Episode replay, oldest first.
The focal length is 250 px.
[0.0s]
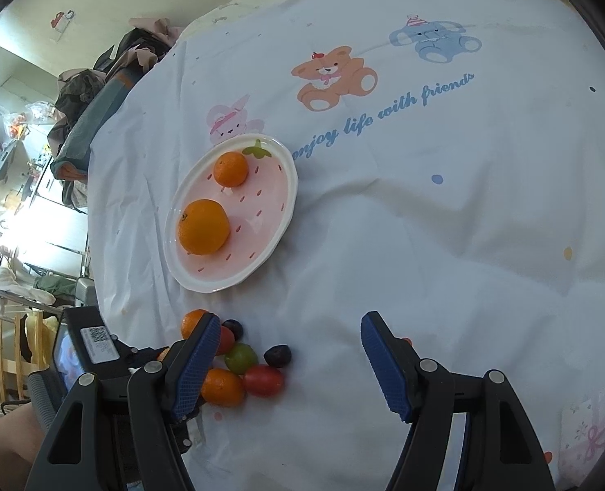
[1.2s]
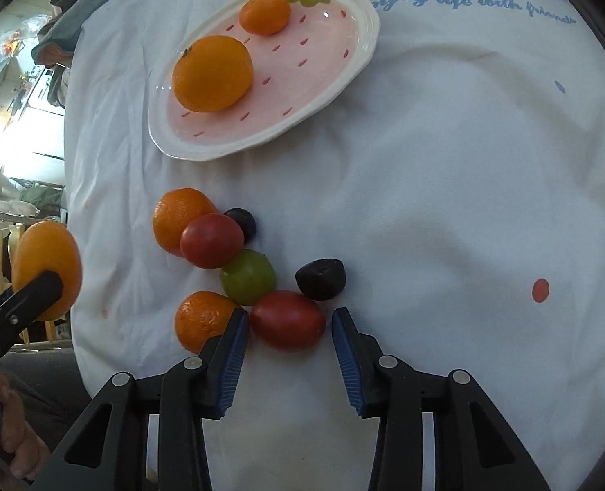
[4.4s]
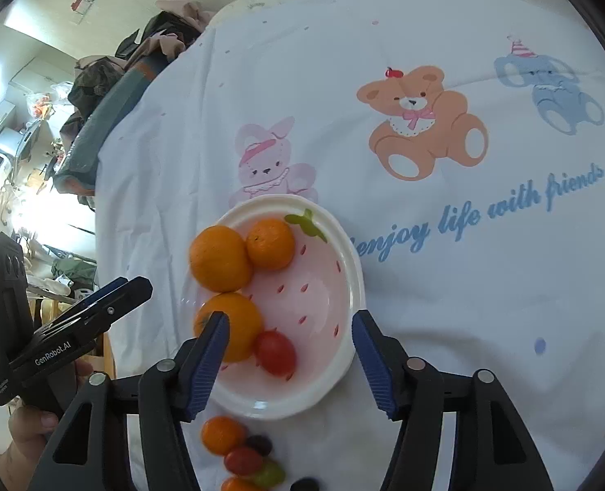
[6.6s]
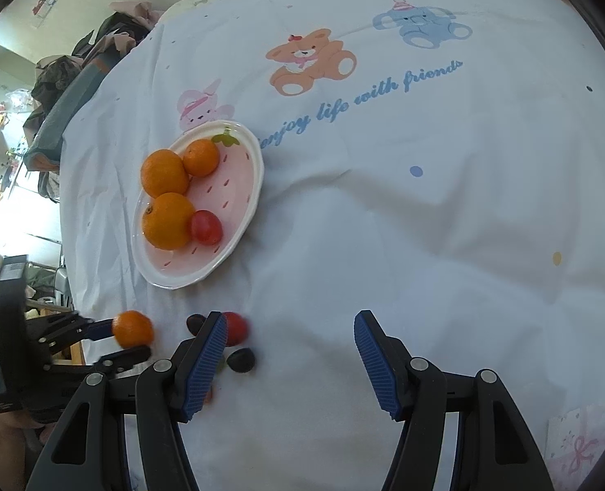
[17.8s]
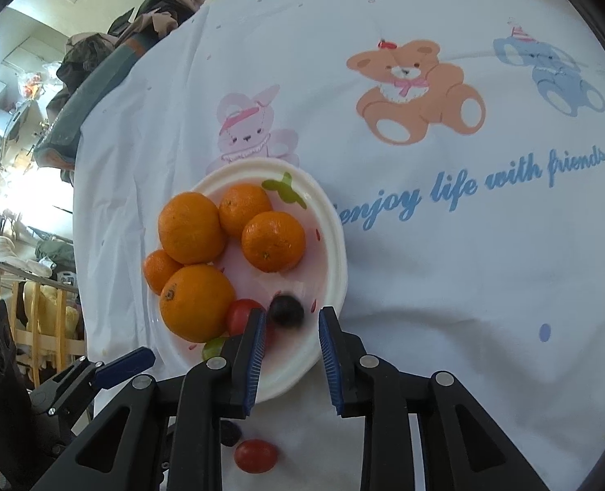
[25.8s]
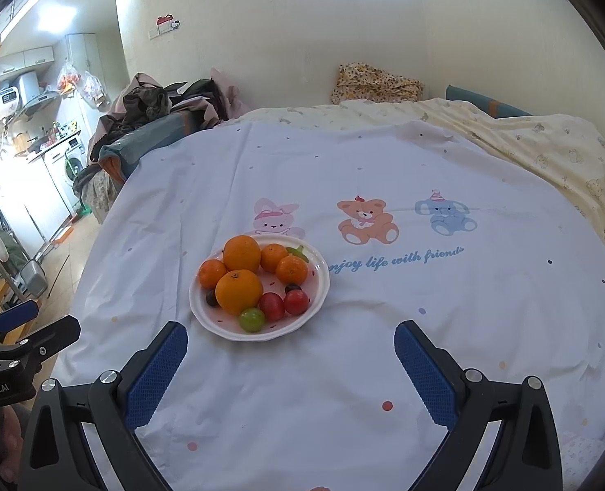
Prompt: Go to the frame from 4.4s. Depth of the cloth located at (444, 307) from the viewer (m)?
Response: 0.14 metres

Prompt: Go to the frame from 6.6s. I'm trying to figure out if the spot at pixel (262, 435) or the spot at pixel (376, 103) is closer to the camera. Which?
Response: the spot at pixel (262, 435)

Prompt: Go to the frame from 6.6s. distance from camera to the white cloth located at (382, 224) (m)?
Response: 0.18 metres

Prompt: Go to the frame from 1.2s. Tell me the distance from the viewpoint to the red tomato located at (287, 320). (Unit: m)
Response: 0.11 metres

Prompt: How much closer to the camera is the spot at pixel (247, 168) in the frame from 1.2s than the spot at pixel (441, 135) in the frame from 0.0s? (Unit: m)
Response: 0.04 metres

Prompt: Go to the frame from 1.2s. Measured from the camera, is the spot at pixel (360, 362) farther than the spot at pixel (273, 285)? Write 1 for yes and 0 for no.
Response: 0

